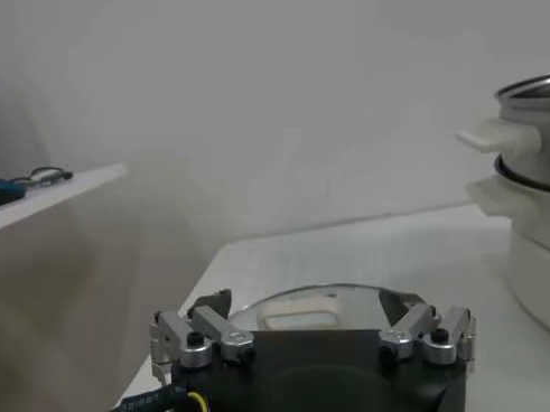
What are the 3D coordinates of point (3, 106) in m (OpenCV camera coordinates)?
(-0.553, -0.202, 0.764)

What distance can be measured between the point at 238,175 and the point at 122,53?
1.015 feet

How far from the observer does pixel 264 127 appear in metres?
0.690

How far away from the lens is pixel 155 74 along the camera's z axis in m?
0.694

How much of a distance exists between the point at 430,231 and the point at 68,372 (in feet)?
3.166

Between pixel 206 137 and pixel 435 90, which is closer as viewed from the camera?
pixel 435 90

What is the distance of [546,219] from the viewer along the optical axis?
0.965 ft

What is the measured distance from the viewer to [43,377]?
991 mm

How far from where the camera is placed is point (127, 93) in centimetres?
71.4

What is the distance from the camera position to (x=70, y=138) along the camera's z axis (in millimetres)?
761

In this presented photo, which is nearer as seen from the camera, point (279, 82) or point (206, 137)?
point (279, 82)

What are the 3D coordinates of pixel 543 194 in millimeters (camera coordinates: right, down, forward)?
(215, -9, 284)

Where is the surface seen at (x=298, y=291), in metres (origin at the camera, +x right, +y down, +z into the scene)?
(0.033, 0.119, 0.510)

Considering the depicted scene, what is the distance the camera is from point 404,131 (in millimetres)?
652

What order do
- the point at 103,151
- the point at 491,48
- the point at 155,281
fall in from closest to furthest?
the point at 491,48
the point at 103,151
the point at 155,281

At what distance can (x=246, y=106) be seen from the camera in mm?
685

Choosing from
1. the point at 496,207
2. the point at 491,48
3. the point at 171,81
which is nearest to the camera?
the point at 496,207

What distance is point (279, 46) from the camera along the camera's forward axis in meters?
0.643

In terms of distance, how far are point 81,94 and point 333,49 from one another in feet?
1.615

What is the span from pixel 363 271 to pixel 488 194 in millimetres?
225

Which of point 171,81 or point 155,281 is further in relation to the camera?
point 155,281

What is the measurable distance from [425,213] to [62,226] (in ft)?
2.529

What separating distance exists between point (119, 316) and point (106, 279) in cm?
10.0
